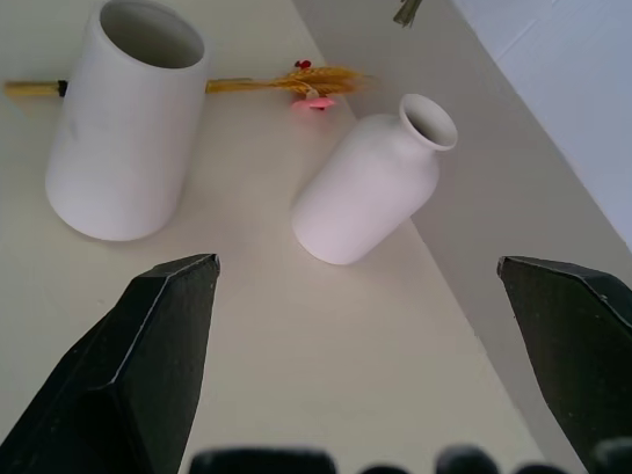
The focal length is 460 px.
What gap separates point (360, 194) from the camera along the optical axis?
33.3 cm

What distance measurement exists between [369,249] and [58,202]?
0.768 ft

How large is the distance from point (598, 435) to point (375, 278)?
1.155 ft

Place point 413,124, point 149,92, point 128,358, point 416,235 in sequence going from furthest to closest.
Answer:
point 416,235 → point 413,124 → point 149,92 → point 128,358

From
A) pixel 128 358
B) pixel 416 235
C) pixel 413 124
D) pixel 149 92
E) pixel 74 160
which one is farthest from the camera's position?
pixel 416 235

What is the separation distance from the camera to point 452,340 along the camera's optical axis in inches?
17.10

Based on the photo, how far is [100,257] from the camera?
299 mm

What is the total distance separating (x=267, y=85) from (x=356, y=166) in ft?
0.563

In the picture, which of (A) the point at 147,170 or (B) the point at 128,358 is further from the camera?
(A) the point at 147,170

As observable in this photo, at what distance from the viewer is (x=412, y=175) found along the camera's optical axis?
317mm

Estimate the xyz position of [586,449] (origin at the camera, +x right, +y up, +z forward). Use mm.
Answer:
(43, -34, 73)

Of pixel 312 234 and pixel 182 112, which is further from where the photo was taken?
pixel 312 234

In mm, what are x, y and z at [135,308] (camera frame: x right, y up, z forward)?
(-27, -11, 68)

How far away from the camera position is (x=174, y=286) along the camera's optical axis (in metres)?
0.075

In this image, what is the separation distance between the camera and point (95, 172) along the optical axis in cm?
25.8

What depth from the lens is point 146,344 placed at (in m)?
0.065

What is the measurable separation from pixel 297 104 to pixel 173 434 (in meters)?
0.418

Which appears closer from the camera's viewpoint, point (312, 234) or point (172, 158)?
point (172, 158)

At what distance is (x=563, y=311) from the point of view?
0.257 feet

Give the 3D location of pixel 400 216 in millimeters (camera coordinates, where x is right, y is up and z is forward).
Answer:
(64, 16, 345)

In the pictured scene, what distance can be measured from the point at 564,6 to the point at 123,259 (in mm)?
670

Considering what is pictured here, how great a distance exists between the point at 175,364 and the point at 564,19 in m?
0.745

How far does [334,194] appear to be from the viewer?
1.138 ft
